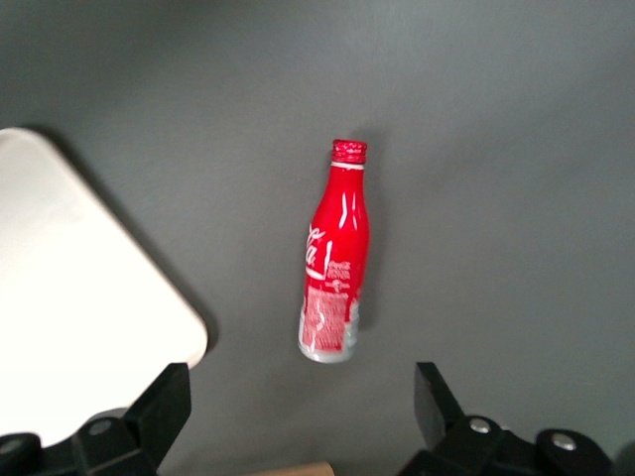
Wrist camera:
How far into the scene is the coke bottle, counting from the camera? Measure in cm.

Approximately 29.7 cm

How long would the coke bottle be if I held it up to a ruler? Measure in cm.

Approximately 18.0 cm

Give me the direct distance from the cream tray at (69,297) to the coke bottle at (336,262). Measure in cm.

Approximately 26.0 cm

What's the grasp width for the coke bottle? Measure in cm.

Approximately 5.0 cm

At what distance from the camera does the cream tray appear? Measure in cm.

Approximately 35.8 cm

